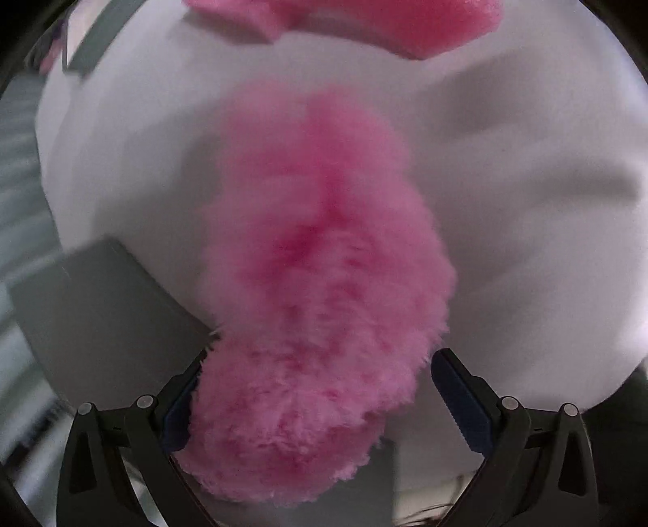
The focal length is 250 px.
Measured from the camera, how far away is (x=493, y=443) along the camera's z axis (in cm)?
5.3

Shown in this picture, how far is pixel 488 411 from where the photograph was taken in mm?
61

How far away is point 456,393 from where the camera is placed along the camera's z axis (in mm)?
80

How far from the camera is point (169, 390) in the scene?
0.072 m

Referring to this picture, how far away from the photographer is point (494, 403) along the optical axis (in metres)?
0.064

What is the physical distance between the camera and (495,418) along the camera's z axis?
0.189 ft

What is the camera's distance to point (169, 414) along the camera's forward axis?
0.061m
